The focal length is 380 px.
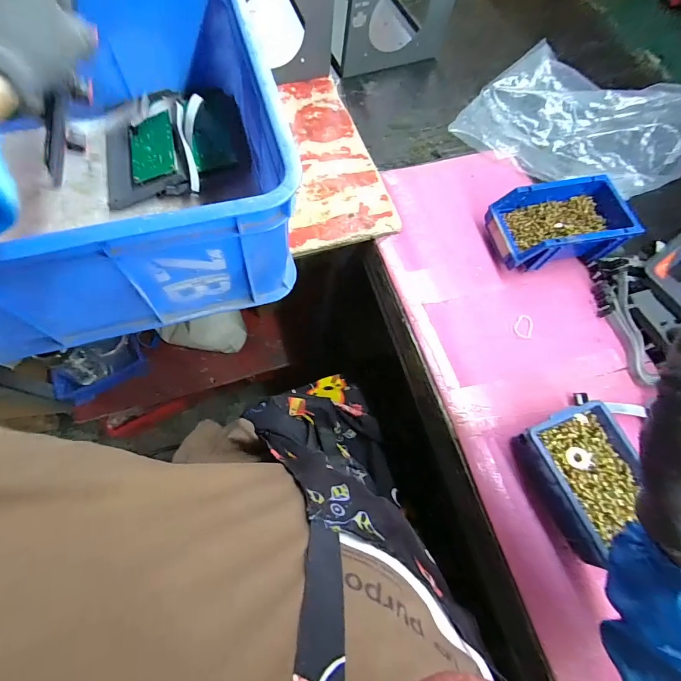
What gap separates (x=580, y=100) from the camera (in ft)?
2.062

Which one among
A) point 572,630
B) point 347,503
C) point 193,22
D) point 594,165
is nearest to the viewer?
point 347,503

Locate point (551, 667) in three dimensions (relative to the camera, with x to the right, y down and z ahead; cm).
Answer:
(20.0, 31.2, 42.1)

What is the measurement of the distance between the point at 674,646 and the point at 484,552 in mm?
234

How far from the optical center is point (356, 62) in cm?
65.7

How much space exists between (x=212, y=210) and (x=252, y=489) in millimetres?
218

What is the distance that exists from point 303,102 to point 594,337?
581 mm

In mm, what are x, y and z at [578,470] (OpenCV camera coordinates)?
(251, 135, 450)

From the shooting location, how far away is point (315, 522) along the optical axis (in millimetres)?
243

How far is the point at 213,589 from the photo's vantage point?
0.594ft

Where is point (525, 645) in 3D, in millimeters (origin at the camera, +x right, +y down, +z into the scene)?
(190, 319, 455)

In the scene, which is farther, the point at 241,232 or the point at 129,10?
the point at 129,10

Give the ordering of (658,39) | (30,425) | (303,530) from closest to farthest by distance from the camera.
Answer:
(303,530) → (658,39) → (30,425)

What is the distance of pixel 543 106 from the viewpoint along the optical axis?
64.5 cm

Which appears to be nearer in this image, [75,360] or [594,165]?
[594,165]

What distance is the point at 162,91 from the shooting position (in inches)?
20.84

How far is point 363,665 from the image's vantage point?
17.7 centimetres

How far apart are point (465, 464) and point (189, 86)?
2.204ft

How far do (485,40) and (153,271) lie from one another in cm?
80.5

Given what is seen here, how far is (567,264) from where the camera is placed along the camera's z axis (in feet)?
1.895

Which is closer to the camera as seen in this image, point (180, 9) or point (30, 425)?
point (180, 9)

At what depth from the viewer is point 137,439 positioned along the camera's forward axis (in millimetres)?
1141

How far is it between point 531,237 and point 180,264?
46.7 cm
